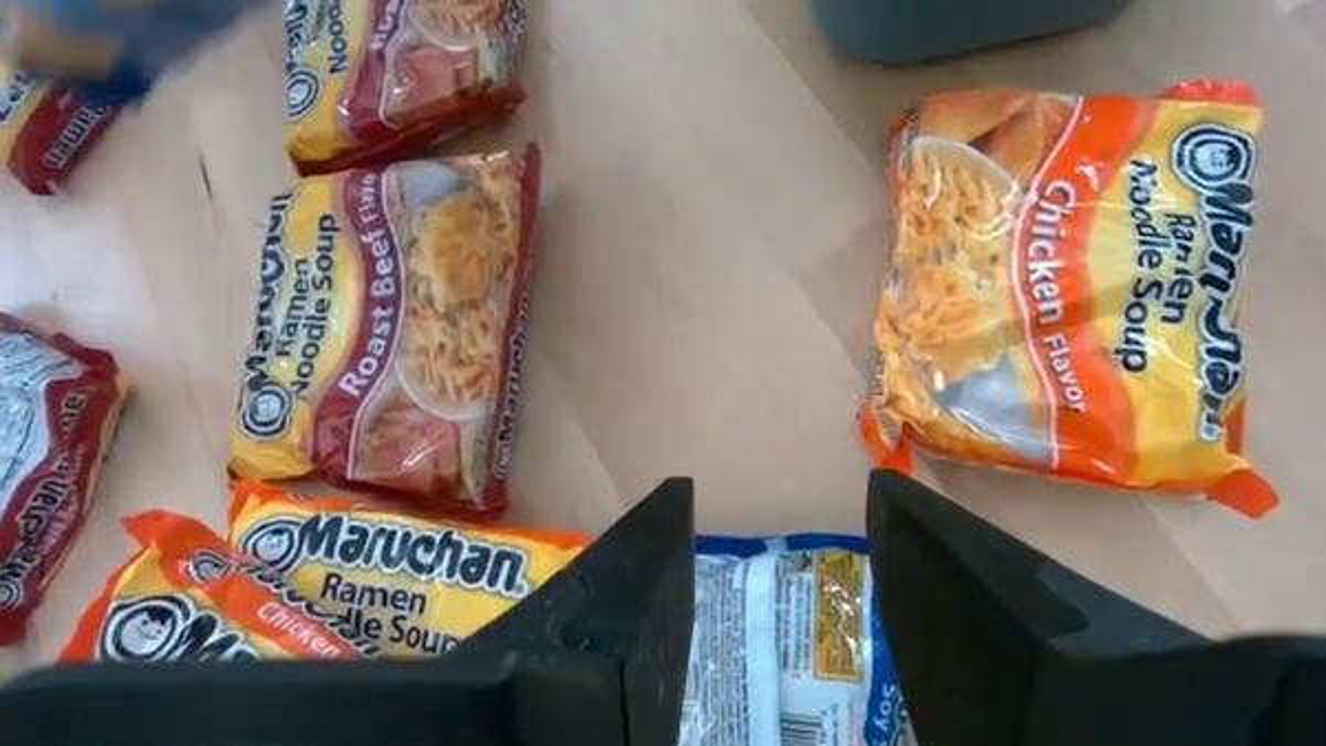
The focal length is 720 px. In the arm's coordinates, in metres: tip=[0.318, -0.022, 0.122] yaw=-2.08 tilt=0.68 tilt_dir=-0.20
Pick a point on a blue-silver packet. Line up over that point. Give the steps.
Blue-silver packet: at (777, 641)
Going straight down, the gripper lands at: (827, 563)
Gap right in the image ≈ -0.014 m
Gap up in the image ≈ -0.022 m
Image right, in the arm's axes = (cos(yaw), sin(yaw)) = (cos(-2.08), sin(-2.08)) = (-0.487, -0.873)
Image up, in the arm's axes = (-sin(yaw), cos(yaw)) = (0.873, -0.487)
Move = gap right × image right + gap up × image up = -0.014 × (-0.487, -0.873) + (-0.022) × (0.873, -0.487) = (-0.012, 0.023) m
New position = tip + move = (0.318, -0.022) + (-0.012, 0.023) = (0.306, 0.001) m
Length of the move = √((-0.012)² + 0.023²) = 0.026 m
Lined up to begin with (within 0.02 m)? 0.026 ≥ 0.02, so no
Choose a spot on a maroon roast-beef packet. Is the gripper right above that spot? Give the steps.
Maroon roast-beef packet: at (398, 332)
Going straight down, the gripper lands at: (827, 563)
Gap right in the image ≈ -0.141 m
Gap up in the image ≈ 0.078 m
Image right, in the arm's axes = (cos(yaw), sin(yaw)) = (cos(-2.08), sin(-2.08)) = (-0.487, -0.873)
Image up, in the arm's axes = (-sin(yaw), cos(yaw)) = (0.873, -0.487)
Move = gap right × image right + gap up × image up = -0.141 × (-0.487, -0.873) + 0.078 × (0.873, -0.487) = (0.137, 0.085) m
New position = tip + move = (0.318, -0.022) + (0.137, 0.085) = (0.455, 0.063) m
Length of the move = √(0.137² + 0.085²) = 0.161 m
Lined up (within 0.02 m)? 0.161 ≥ 0.02, so no
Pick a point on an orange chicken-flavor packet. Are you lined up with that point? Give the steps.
Orange chicken-flavor packet: at (1068, 288)
Going straight down, the gripper lands at: (827, 563)
Gap right in the image ≈ 0.073 m
Gap up in the image ≈ 0.075 m
Image right, in the arm's axes = (cos(yaw), sin(yaw)) = (cos(-2.08), sin(-2.08)) = (-0.487, -0.873)
Image up, in the arm's axes = (-sin(yaw), cos(yaw)) = (0.873, -0.487)
Move = gap right × image right + gap up × image up = 0.073 × (-0.487, -0.873) + 0.075 × (0.873, -0.487) = (0.030, -0.100) m
New position = tip + move = (0.318, -0.022) + (0.030, -0.100) = (0.348, -0.122) m
Length of the move = √(0.030² + (-0.100)²) = 0.104 m
Lined up (within 0.02 m)? 0.104 ≥ 0.02, so no
